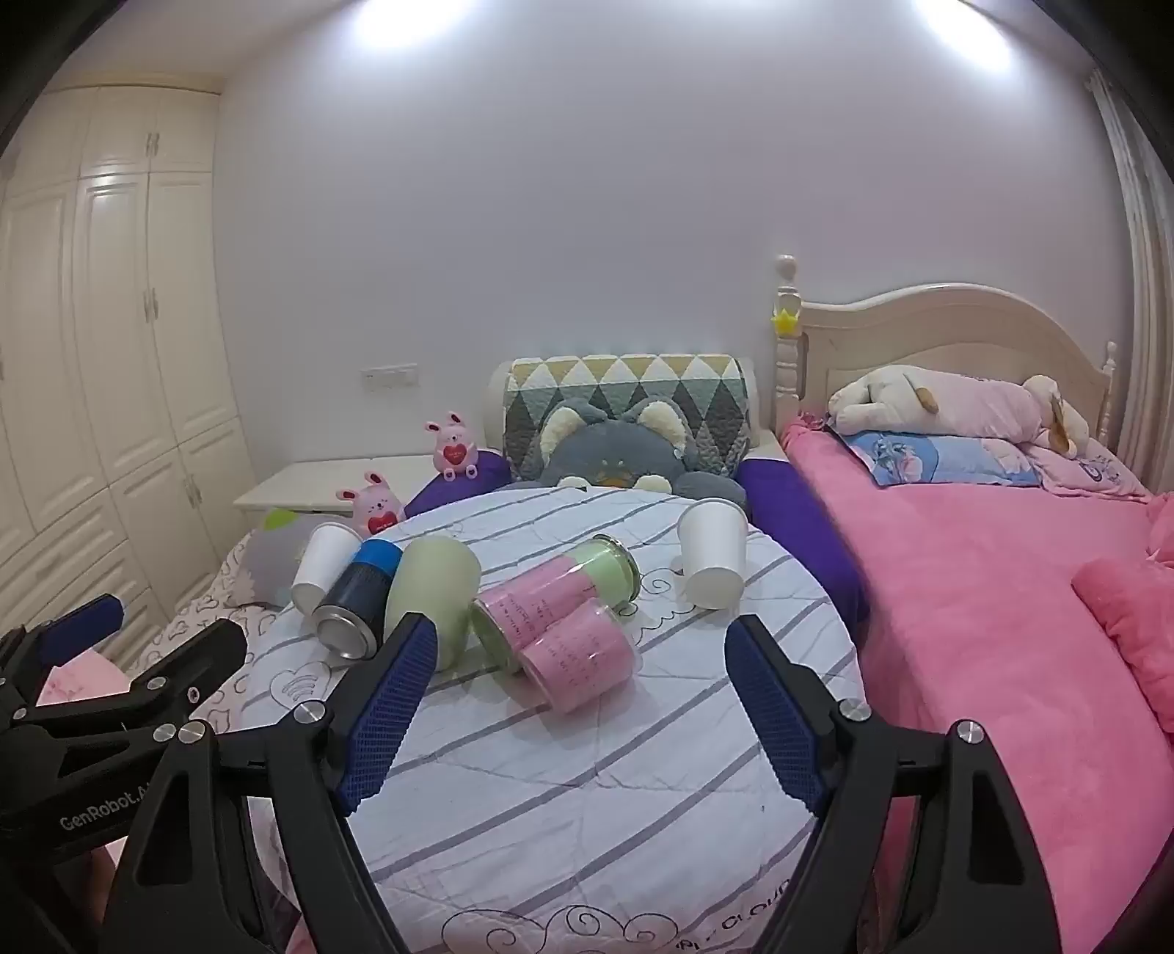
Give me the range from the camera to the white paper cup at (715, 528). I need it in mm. 390
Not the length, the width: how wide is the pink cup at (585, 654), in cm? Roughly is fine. 7
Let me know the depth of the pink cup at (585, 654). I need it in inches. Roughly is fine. 11
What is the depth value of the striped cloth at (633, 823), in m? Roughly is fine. 0.21
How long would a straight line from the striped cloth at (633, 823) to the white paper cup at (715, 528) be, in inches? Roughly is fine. 10
